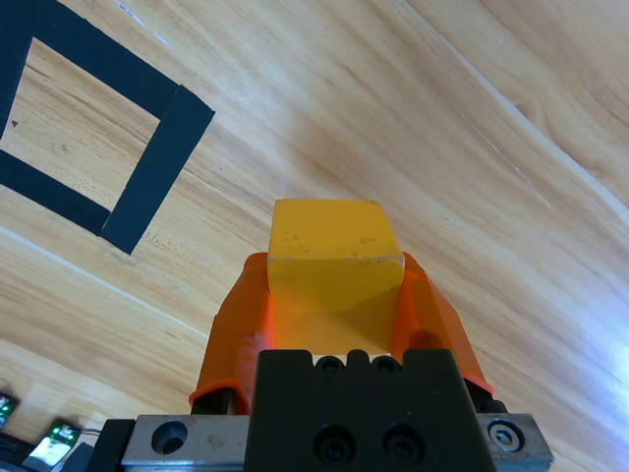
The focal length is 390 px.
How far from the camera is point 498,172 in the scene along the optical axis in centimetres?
19.5

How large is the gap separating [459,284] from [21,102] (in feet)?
0.82

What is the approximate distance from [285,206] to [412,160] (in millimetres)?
87

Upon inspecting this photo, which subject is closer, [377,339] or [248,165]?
[377,339]

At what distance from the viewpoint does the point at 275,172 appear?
0.652ft

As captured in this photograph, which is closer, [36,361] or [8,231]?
[8,231]

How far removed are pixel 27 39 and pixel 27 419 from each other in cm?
28.8

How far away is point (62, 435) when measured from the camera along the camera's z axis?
0.29 meters

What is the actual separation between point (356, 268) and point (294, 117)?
0.327 ft

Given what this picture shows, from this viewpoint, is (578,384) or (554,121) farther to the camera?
(578,384)

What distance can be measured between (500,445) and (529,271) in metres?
0.17

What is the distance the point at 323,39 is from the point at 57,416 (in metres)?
0.34

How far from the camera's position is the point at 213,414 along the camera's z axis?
0.09 meters

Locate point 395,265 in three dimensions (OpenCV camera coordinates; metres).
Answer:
(0.024, 0.006, 0.115)

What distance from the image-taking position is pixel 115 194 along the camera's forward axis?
0.21 metres

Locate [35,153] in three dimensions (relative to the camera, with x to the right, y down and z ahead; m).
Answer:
(-0.144, -0.047, 0.197)

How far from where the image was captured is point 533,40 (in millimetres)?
165

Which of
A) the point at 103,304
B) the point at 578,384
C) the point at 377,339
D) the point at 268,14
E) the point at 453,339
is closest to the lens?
the point at 453,339

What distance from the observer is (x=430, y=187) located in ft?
0.66

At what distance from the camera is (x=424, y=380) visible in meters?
0.07

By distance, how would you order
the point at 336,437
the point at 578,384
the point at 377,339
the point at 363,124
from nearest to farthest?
the point at 336,437 → the point at 377,339 → the point at 363,124 → the point at 578,384

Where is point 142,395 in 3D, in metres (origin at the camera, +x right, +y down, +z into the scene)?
(-0.130, 0.115, 0.289)

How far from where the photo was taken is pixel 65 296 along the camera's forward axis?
0.24 meters
